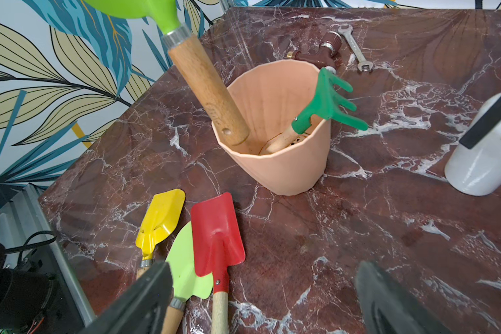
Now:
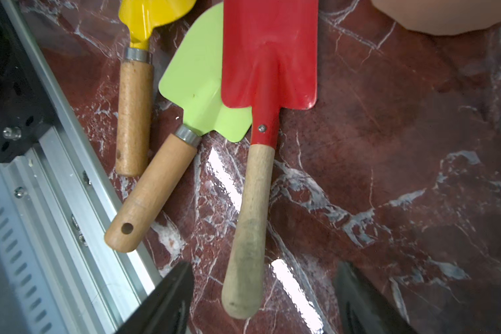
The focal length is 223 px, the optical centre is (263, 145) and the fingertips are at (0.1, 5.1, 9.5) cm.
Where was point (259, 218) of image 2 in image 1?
out of view
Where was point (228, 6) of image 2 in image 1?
[194, 222]
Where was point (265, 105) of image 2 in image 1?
[218, 267]
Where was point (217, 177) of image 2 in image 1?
[198, 329]
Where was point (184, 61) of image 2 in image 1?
[172, 257]
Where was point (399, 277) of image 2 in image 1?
out of view
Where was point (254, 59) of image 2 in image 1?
[210, 244]
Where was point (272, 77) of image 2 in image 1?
[220, 250]
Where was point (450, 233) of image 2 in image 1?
[330, 308]
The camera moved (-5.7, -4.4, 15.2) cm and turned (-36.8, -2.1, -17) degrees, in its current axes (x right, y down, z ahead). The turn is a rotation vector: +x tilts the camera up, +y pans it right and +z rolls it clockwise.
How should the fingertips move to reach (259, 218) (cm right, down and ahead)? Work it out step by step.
In image 1: out of view, so can't triangulate
Depth ~ 13.0 cm
Right of the camera ~ -0.2 cm
Down from the camera ~ 4.0 cm
From the fingertips = (right, down, depth) - fingertips = (-0.2, 4.0, 13.0) - (0.1, 5.1, 9.5) = (-0.3, -1.1, 3.5) cm
Would the fingertips close on that exact spot? no
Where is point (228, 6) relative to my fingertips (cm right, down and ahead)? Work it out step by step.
In image 1: (194, 222)
Lens distortion: small, but non-square pixels can throw off triangulation
Depth ~ 15.9 cm
Right of the camera ~ -2.5 cm
Down from the camera ~ -9.2 cm
From the fingertips = (right, down, depth) - fingertips = (-2.5, -9.2, 15.9) - (0.1, 5.1, 9.5) = (-2.6, -14.3, 6.4) cm
Would the fingertips close on that exact spot? no
